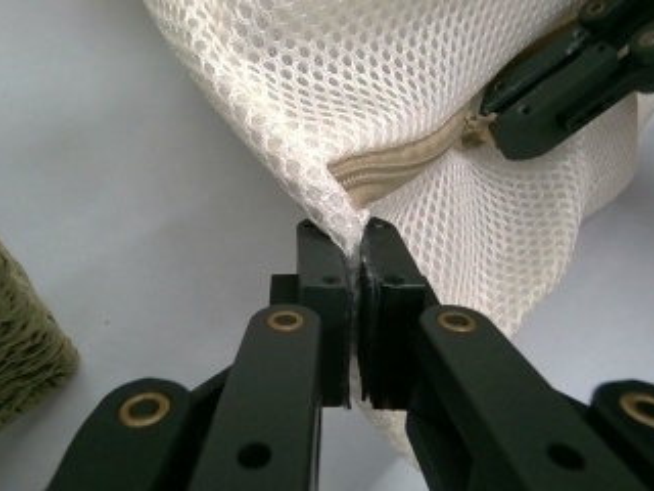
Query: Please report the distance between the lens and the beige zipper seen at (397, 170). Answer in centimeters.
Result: 13.4 centimeters
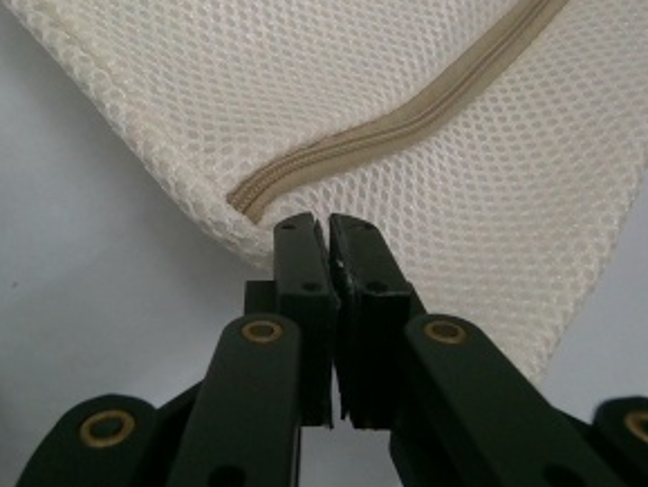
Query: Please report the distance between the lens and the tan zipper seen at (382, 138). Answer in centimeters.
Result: 16.5 centimeters
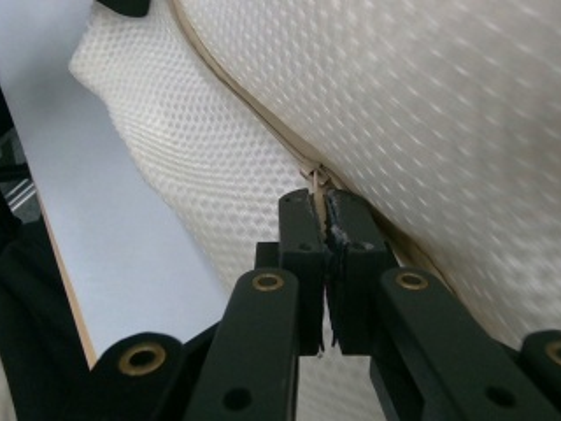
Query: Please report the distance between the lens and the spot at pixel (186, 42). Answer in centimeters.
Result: 17.0 centimeters
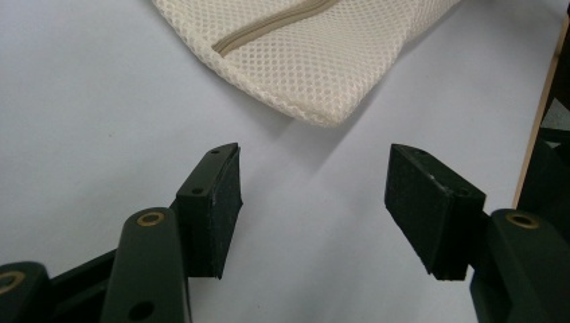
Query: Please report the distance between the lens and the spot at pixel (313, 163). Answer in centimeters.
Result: 16.0 centimeters
